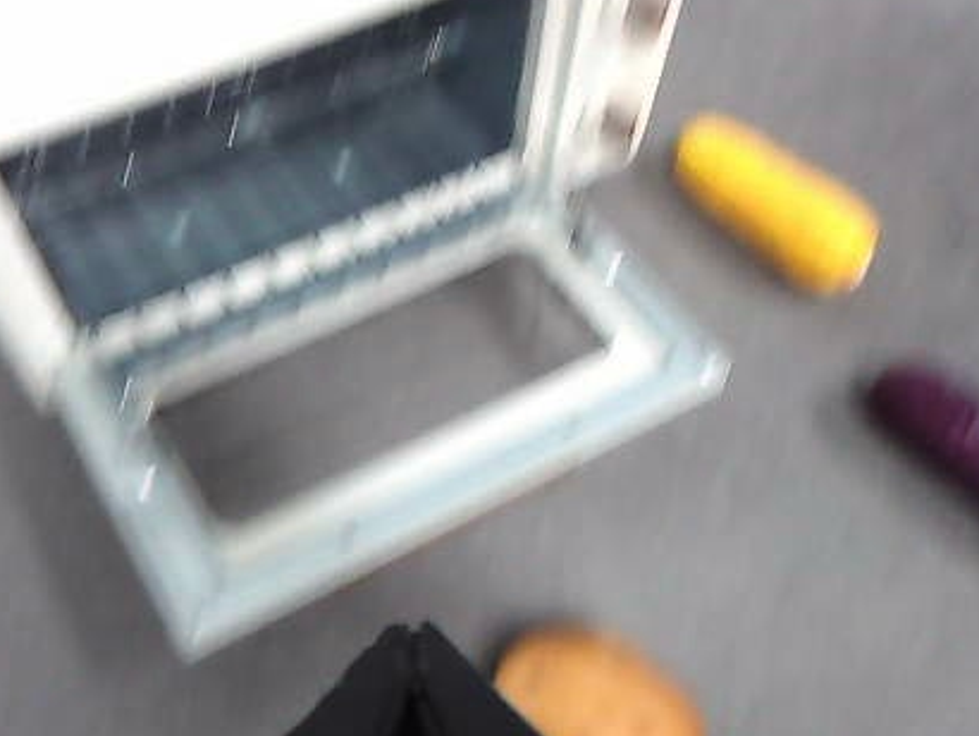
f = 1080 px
> Would a small move of the gripper to the camera's right take it farther from the potato?
no
> Is nudging the potato to the right in the camera frame the way to close the gap between it and the gripper?
no
